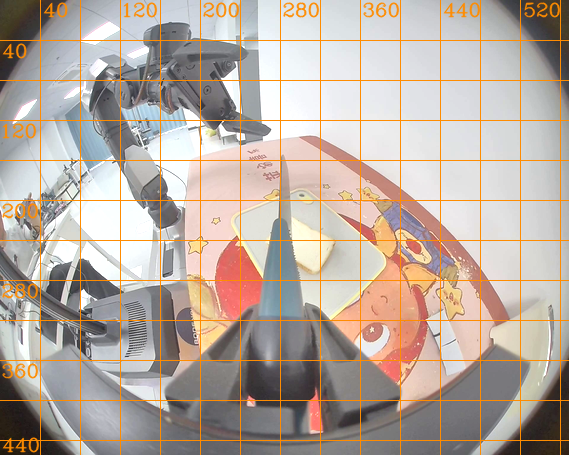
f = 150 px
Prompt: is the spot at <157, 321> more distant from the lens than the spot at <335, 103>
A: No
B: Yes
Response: A

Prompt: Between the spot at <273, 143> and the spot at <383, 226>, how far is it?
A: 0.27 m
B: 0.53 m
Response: B

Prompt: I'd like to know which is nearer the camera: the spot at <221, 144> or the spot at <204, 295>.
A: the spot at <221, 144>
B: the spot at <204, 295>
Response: B

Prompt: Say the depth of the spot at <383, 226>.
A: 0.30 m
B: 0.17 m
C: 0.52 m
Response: A

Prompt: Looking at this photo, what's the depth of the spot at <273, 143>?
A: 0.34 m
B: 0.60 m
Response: B

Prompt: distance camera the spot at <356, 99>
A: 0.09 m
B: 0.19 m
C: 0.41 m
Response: C

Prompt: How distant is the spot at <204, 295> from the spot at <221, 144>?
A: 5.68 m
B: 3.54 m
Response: B

